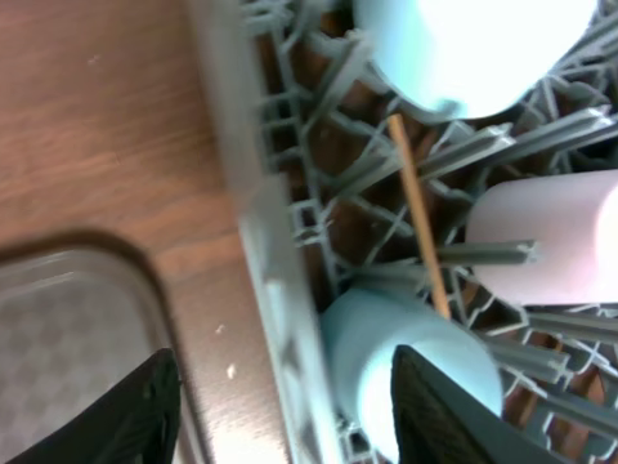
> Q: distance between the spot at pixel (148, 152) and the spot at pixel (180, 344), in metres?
around 0.117 m
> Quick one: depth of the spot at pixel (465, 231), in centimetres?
around 25.8 cm
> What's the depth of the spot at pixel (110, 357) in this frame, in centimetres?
around 23.1 cm
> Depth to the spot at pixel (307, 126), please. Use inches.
around 10.2 in
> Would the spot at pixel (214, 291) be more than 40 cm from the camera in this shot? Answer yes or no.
no
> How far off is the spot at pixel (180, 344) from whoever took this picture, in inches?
around 9.5 in
